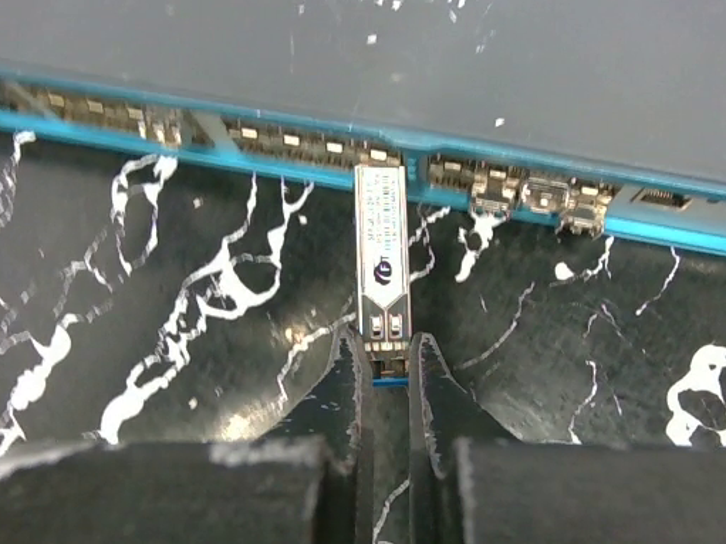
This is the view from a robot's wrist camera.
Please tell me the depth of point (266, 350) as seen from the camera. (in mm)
About 189mm.
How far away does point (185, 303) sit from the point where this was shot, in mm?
Point (185, 303) sits about 196mm away.
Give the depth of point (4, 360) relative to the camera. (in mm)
198mm from the camera.
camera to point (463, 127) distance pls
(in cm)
15.5cm.
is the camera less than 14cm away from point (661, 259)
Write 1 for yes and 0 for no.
0
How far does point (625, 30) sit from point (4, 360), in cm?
Straight line: 22.7cm.
